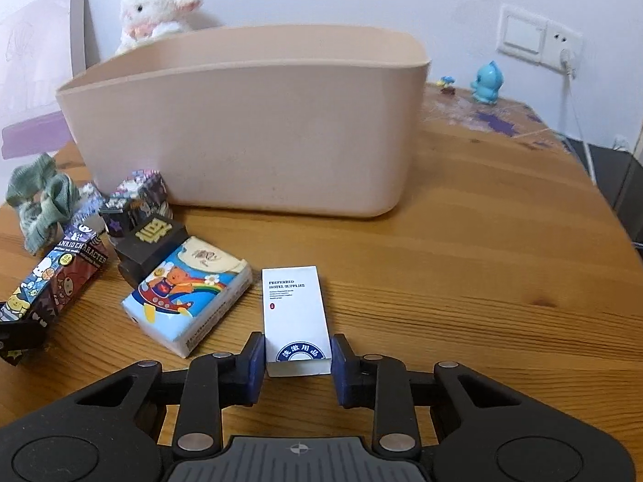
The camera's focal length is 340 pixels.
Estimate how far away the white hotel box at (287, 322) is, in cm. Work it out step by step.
Real size ~ 2.8 cm
Edge pixels: (263, 324), (326, 319)
Size in the image = sqrt((326 - 263)**2 + (324 - 319)**2) = 63 px
Depth = focal length * real size / size in the image = 340 * 2.8 / 63 = 15.1 cm
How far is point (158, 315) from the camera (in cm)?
17.2
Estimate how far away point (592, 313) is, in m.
0.181
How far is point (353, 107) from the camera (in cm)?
17.7
